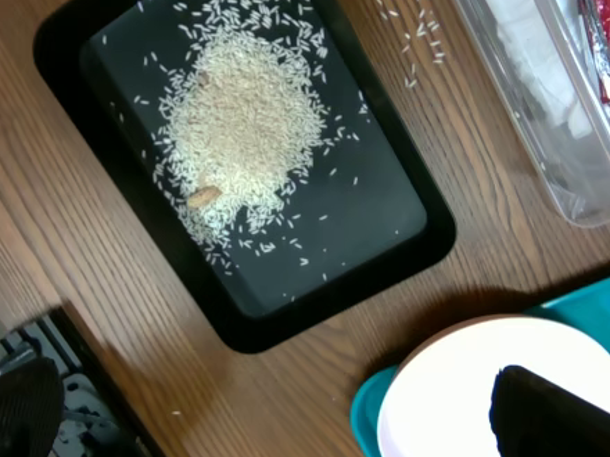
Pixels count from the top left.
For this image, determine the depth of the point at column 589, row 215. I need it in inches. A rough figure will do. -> 13 inches.
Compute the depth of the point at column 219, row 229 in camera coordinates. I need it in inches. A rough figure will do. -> 14 inches.
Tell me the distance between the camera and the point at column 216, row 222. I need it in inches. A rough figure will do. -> 14 inches.
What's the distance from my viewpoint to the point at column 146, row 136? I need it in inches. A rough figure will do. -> 13 inches.
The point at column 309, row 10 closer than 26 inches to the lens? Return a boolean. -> True
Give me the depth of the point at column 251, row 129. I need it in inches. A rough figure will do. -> 13 inches.
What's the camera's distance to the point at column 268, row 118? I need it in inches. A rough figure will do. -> 13 inches.
